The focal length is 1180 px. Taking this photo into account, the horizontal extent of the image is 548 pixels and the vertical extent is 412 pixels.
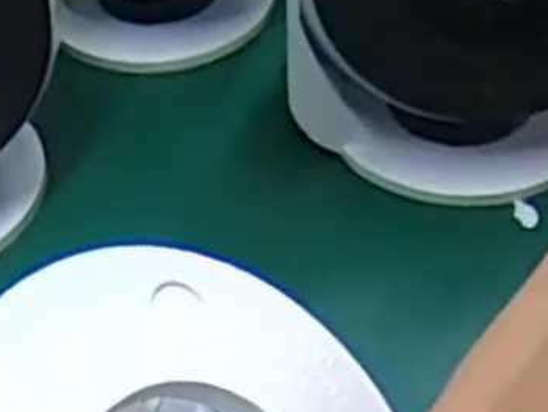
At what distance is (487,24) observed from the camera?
317 millimetres

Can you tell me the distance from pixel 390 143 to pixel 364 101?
1.8 centimetres

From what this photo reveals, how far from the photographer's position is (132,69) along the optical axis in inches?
16.08

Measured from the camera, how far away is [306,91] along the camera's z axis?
0.35 m

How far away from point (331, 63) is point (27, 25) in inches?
3.52

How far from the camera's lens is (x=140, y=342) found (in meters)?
0.16

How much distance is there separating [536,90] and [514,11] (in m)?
0.03

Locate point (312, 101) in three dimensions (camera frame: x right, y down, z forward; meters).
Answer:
(0.012, -0.032, 0.357)

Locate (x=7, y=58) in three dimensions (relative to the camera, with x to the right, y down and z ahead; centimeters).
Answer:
(-7.2, -4.0, 31.2)

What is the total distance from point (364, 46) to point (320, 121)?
3.6 cm

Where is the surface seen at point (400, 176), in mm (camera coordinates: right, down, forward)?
(38, -9, 359)

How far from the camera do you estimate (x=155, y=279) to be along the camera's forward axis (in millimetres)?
168

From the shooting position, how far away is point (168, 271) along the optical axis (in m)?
0.17

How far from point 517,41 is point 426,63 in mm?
26

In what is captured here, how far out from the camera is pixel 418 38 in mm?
326

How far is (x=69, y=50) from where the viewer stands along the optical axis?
1.333 feet

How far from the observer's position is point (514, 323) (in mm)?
164
